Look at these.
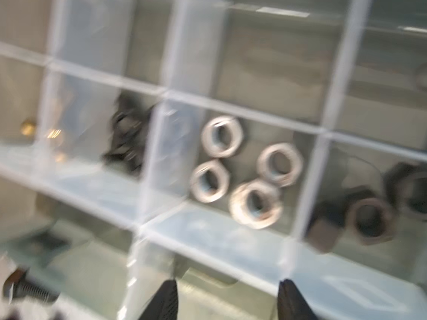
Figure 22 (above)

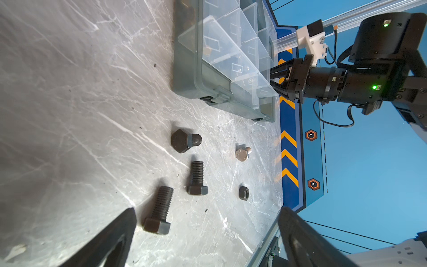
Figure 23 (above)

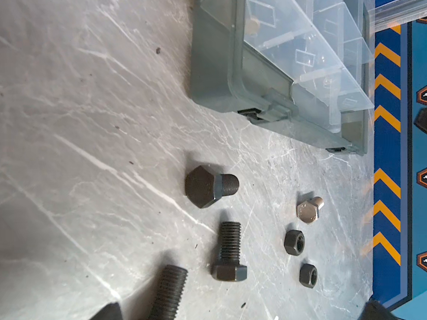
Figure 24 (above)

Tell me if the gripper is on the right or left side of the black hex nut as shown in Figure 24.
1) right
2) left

2

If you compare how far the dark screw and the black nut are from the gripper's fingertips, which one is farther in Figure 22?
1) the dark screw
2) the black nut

1

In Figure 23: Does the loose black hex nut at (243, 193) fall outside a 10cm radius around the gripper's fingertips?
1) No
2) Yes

2

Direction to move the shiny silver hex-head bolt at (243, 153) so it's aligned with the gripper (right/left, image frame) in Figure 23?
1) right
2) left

2

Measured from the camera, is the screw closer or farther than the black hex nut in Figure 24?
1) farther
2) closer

2

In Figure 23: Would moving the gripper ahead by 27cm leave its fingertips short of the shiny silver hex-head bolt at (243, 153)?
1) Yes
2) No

2

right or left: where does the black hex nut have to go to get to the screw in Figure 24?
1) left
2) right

1

